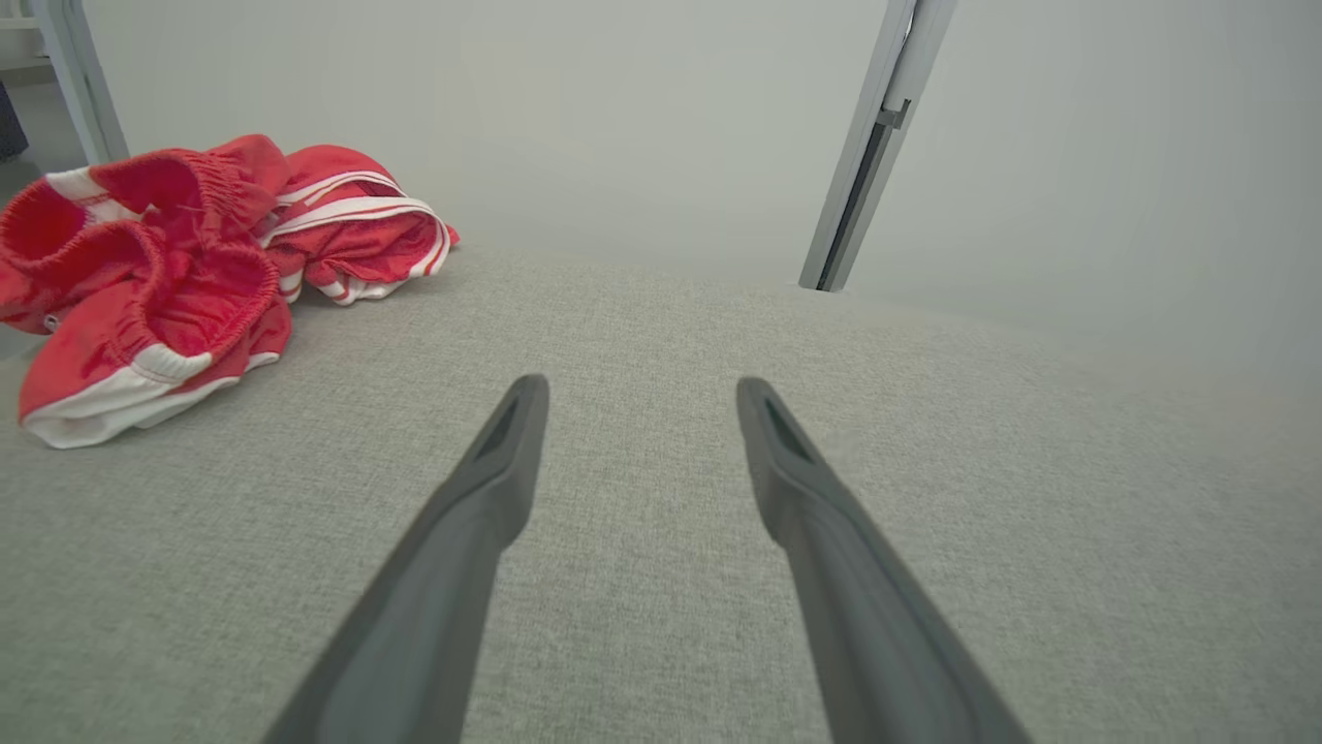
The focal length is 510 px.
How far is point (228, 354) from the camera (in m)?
0.228
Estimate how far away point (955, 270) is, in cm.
73.7
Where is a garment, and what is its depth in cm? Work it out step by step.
Position in the image: (175, 269)
Endpoints: (199, 150), (247, 371)
Size in pixels = √((247 - 199)² + (371 - 150)²) = 226 px
True size ≈ 10.7 cm
Depth = focal length · true size / size in pixels = 510 · 10.7 / 226 = 24.1 cm
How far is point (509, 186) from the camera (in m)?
0.697
